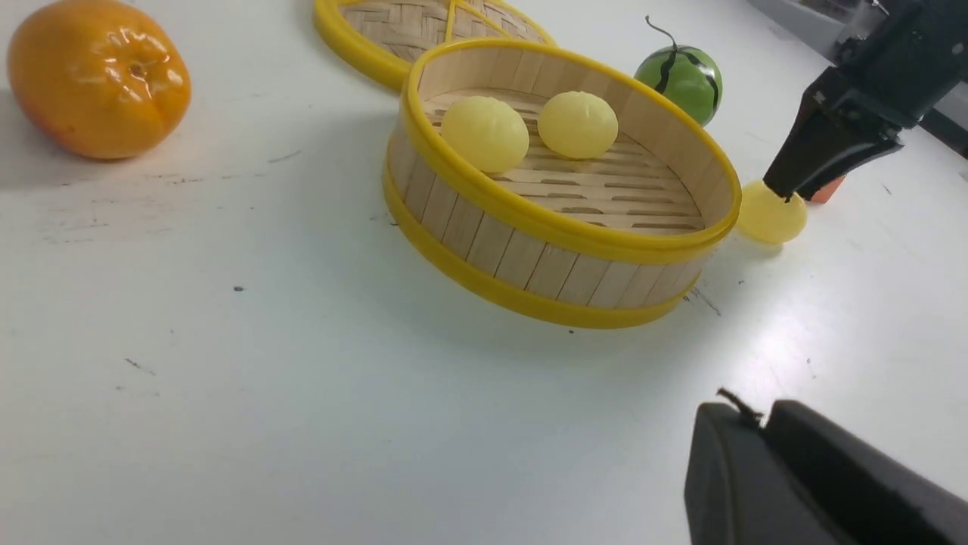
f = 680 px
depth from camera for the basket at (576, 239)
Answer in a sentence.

The camera is 13.6 inches from the basket at (576, 239).

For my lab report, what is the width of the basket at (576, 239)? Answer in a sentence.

My estimate is 7.7 inches.

